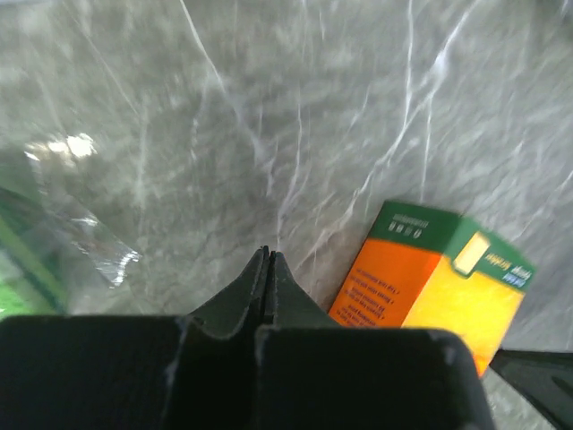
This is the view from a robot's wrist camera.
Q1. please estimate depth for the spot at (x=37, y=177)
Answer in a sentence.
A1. In camera coordinates, the spot at (x=37, y=177) has a depth of 16.0 cm.

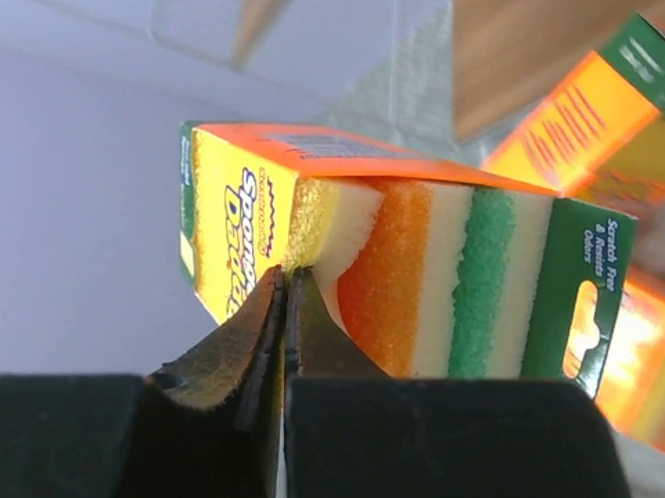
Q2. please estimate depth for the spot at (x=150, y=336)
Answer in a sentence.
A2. In camera coordinates, the spot at (x=150, y=336) has a depth of 84.0 cm.

